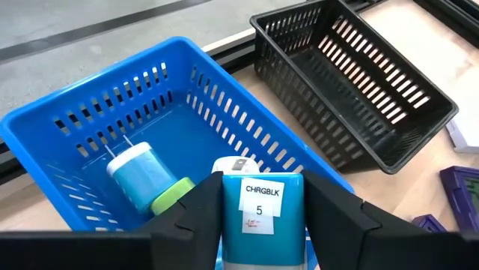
Question: To push the black bin near [370, 108] off the farther of the photo's left and right edges, which side of it do I poke, left or right?
(A) left
(B) right
Answer: B

Question: Does the left half of the photo contain less or more of the black bin near [370, 108] than the right half?
(A) more
(B) less
Answer: B

